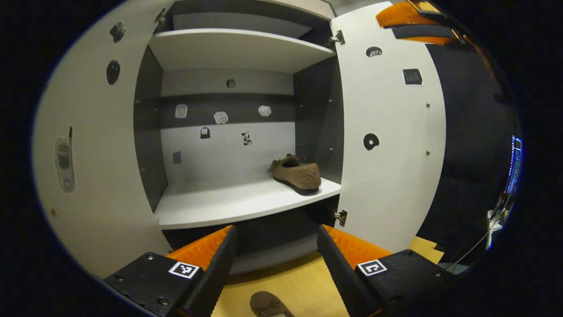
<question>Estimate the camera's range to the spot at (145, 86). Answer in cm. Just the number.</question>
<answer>24.2</answer>
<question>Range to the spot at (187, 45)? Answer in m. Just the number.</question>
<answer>0.249</answer>
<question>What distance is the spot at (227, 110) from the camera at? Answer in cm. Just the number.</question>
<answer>51.5</answer>
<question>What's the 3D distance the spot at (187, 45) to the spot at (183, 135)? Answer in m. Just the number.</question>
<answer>0.324</answer>
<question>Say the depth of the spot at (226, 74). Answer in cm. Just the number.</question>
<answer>47.9</answer>
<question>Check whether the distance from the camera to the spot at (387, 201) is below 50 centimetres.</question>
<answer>yep</answer>
